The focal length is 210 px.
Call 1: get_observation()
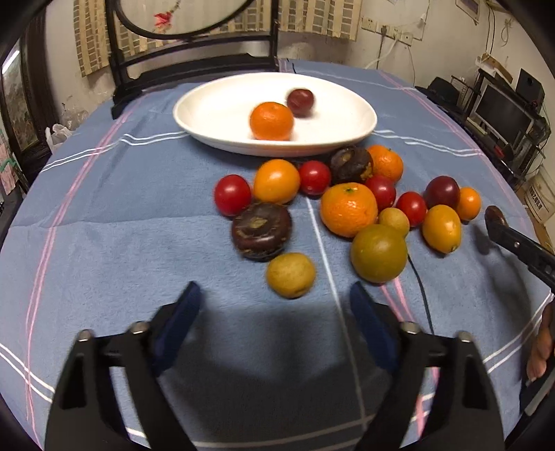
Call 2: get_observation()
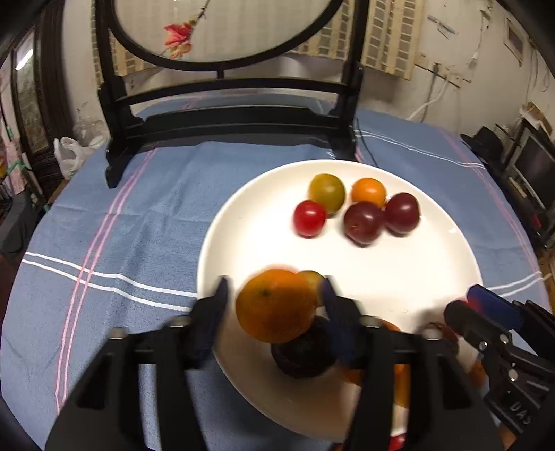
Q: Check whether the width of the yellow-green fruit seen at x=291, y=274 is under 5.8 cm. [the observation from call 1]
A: Yes.
